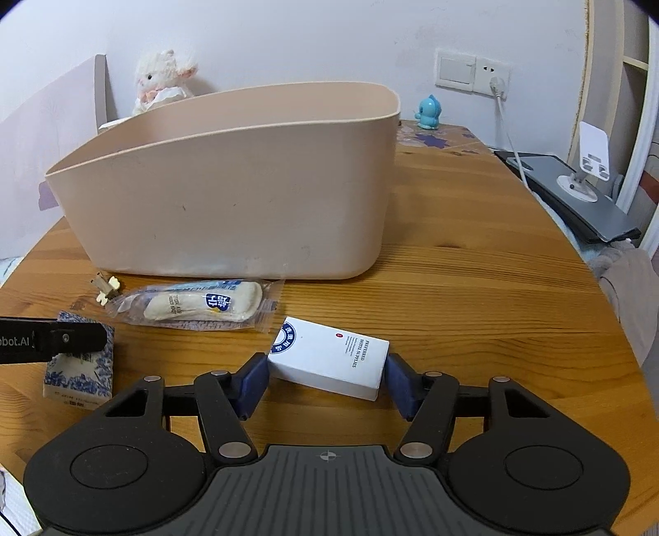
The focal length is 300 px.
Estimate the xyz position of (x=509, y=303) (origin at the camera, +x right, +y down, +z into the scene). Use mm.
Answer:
(138, 9, 204)

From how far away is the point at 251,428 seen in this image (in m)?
0.15

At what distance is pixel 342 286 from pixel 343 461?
172 millimetres

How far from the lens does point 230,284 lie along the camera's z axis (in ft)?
0.67

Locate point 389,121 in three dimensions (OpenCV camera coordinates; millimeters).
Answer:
(32, -88, 139)

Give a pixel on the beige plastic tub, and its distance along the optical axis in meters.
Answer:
(230, 198), 0.164 meters

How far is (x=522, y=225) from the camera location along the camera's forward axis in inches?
11.00

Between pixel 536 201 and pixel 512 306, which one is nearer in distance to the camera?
pixel 512 306

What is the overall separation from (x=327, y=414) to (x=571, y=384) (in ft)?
0.54

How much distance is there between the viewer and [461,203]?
310 mm

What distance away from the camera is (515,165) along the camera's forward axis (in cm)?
50.0

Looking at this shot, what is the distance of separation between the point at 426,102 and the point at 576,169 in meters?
0.46

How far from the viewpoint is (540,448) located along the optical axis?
0.05 metres

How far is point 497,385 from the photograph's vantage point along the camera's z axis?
0.08 m

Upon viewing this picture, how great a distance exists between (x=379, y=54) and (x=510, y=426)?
0.67 metres

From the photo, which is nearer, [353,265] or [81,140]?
[353,265]

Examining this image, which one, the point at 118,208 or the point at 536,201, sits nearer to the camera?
the point at 118,208

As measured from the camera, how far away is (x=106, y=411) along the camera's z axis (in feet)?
0.21

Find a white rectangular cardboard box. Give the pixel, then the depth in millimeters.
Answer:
(329, 356), 141 millimeters
